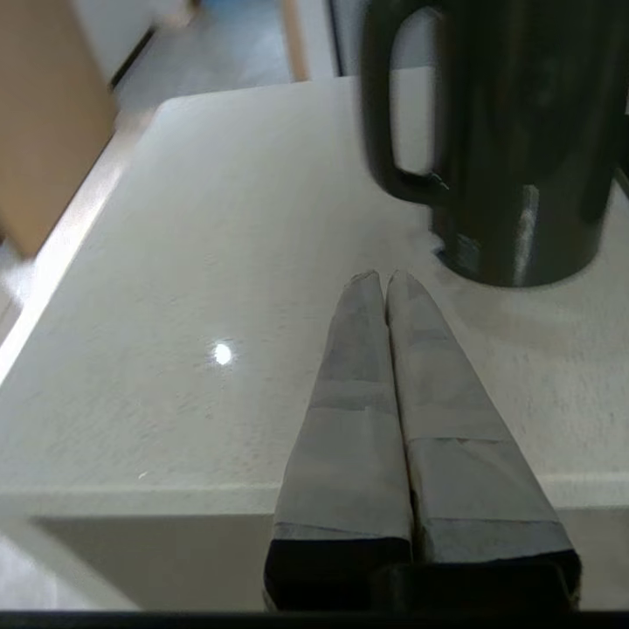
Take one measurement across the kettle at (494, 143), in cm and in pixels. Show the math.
Physical size ≈ 17.5 cm
Endpoints: (364, 143), (625, 143)
Apparent size = 625 - 364 = 261 px
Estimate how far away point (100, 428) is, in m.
0.424
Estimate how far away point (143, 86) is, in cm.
364.1
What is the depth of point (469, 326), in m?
0.438
